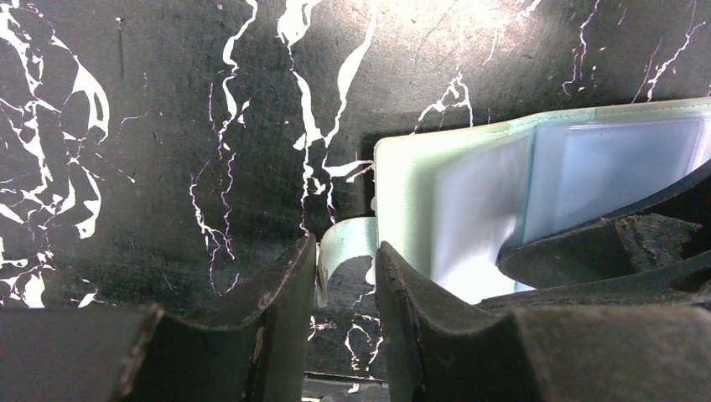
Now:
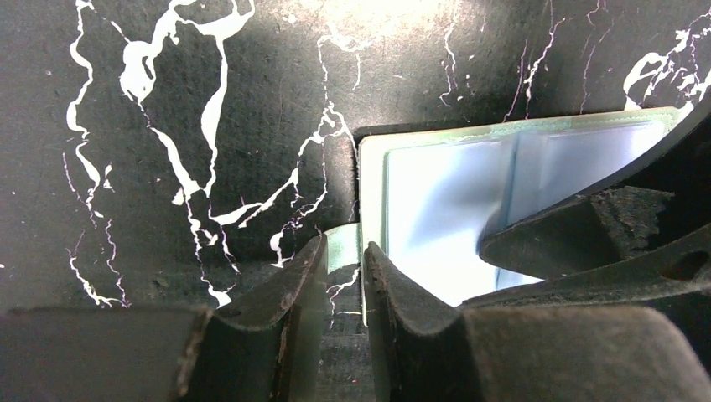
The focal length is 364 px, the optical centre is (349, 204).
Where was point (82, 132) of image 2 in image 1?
[233, 66]
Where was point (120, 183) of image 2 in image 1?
[252, 120]
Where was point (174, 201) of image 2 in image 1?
[295, 145]
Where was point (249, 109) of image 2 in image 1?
[384, 67]
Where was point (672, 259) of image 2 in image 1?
on the gripper
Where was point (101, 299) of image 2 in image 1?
[206, 228]
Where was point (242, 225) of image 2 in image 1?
[350, 180]
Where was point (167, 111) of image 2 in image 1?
[311, 58]
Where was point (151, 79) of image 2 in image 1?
[305, 25]
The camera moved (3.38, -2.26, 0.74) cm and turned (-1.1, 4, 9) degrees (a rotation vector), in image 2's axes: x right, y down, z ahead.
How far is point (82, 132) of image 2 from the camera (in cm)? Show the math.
Match in image 1: (233, 66)
Lens distortion: small
Corrected for the turn = (233, 66) rotated by (1.1, -4, -9) degrees = (182, 77)
Shift in x = 182 - 82 = 100 px
Pixels from centre = 182 - 349 = -167 px
Depth = (focal length · move right - pixels from centre · move ahead) / shift = (364 · 3.38 - (-167) · 0.74) / 100 = (1230.32 - (-123.58)) / 100 = 1353.9 / 100 = 13.5 cm
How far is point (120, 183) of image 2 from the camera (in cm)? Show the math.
Match in image 1: (252, 120)
Lens distortion: small
Corrected for the turn = (252, 120) rotated by (1.1, -4, -9) degrees = (211, 129)
Shift in x = 211 - 120 = 91 px
Pixels from centre = 211 - 349 = -138 px
Depth = (focal length · move right - pixels from centre · move ahead) / shift = (364 · 3.38 - (-138) · 0.74) / 91 = (1230.32 - (-102.12)) / 91 = 1332.44 / 91 = 14.6 cm
